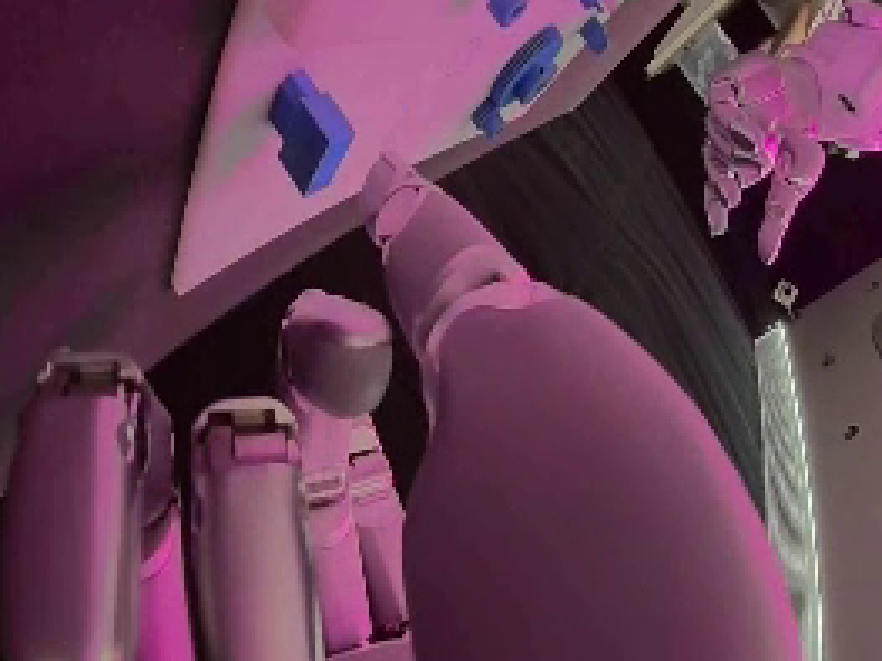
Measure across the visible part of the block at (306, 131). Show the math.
Physical size ~ 2.2 cm
Endpoints: (279, 150), (341, 109)
Size in the image = sqrt((341 - 279)**2 + (150 - 109)**2) = 74 px
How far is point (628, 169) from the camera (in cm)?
207.3
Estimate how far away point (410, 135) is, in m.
0.252
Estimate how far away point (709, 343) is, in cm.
195.9
